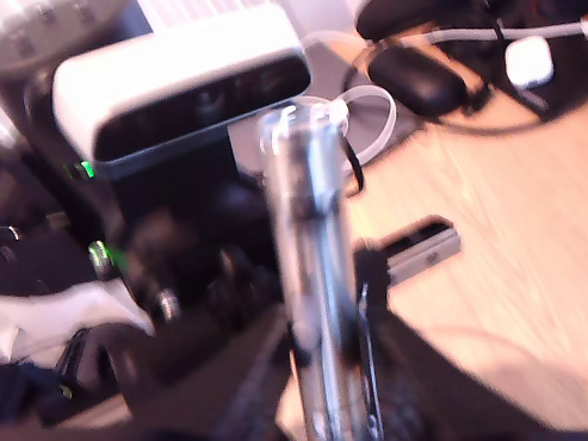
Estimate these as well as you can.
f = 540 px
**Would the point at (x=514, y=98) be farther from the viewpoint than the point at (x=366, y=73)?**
no

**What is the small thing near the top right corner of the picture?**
A small white case with rounded corners

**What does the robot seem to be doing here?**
It seems to be holding up a shiny, silvery cylindrical object above a cluttered desk.

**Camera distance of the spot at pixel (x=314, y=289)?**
4.4 inches

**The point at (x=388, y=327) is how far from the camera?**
4.5 inches

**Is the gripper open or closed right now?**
It looks closed around a shiny cylindrical object.

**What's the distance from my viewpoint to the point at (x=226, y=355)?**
4.1 inches

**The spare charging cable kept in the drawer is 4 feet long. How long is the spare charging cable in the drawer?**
4 feet

